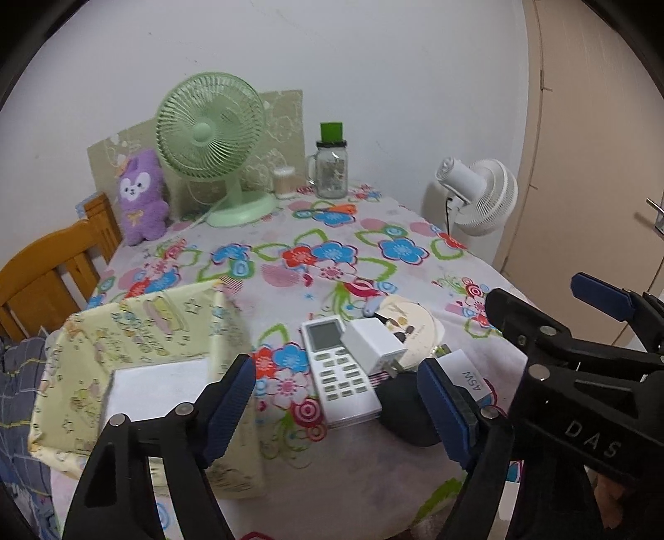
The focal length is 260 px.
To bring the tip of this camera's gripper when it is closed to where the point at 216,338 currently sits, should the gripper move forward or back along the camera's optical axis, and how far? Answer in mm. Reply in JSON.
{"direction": "forward", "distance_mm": 21}

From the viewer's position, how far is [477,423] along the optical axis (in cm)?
6.6

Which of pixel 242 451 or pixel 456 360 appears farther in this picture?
pixel 456 360

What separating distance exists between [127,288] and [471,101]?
116.3cm

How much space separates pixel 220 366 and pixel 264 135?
61.5 cm

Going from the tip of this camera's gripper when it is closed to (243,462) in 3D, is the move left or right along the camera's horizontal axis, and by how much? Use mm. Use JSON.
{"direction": "left", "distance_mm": 54}

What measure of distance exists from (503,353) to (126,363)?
43.2 centimetres

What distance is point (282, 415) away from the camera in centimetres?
20.3

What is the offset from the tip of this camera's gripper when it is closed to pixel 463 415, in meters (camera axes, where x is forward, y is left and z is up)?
(-0.060, -0.043, -0.007)

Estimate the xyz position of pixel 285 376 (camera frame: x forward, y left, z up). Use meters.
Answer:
(0.235, 0.048, -0.084)

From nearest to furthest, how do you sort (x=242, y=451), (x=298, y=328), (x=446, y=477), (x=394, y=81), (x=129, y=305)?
(x=242, y=451) < (x=446, y=477) < (x=129, y=305) < (x=298, y=328) < (x=394, y=81)

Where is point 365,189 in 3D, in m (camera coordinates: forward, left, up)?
(0.642, -0.083, 0.270)

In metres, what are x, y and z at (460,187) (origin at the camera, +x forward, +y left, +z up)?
(0.676, -0.390, 0.320)

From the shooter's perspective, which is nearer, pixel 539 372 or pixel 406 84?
pixel 539 372

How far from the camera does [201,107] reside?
0.998 ft

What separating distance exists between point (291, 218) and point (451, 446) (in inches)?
19.55

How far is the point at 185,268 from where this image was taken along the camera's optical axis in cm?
38.0

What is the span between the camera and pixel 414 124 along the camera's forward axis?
66.6cm

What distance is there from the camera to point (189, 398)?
7.87 inches

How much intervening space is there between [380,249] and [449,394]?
33.8 centimetres

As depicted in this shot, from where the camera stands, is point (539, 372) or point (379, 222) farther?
point (379, 222)

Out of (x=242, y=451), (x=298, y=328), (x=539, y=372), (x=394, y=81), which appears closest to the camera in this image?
(x=539, y=372)

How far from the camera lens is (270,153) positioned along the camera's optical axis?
585 mm

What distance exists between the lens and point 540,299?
1004mm

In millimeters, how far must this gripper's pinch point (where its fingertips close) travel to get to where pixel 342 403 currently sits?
77

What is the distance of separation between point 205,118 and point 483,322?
0.517m

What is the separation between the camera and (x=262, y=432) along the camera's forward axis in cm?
19.0
